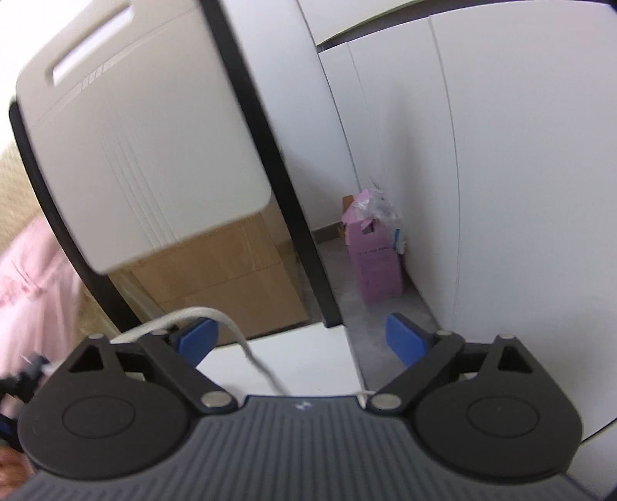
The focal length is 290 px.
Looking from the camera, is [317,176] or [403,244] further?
[317,176]

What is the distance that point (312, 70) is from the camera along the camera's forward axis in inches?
34.74

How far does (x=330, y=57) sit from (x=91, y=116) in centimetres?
67.7

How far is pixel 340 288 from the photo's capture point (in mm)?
1028

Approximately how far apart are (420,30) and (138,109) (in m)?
0.348

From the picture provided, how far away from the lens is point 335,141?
104.1cm

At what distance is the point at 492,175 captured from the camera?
0.262m

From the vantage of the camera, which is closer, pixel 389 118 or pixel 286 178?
pixel 286 178

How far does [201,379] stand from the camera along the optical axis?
6.5cm

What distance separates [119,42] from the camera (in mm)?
216

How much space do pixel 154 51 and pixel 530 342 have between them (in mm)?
551

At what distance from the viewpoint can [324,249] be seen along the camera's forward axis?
123.6 centimetres

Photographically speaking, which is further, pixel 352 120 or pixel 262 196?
pixel 352 120

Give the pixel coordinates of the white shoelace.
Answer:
(239,335)

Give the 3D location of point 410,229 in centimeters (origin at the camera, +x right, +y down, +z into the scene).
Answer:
(25.8, -4.5, 64.8)

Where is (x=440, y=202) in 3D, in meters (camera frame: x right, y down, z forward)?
(0.228, -0.075, 0.428)

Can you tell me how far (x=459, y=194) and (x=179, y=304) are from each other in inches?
30.42

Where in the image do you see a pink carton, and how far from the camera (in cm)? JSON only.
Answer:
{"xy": [375, 263], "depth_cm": 81.0}

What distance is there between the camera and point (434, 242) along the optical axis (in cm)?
51.6
